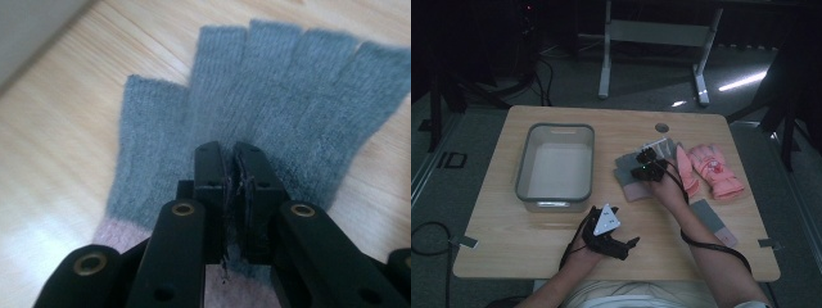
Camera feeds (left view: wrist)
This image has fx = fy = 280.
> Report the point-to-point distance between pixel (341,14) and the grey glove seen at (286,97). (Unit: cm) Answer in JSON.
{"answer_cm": 9.5}
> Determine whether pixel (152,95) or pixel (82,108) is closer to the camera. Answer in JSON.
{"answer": "pixel (152,95)"}
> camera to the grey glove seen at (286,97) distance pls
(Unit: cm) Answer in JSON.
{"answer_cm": 10.3}
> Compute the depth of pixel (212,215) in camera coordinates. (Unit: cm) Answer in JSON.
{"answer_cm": 7.6}
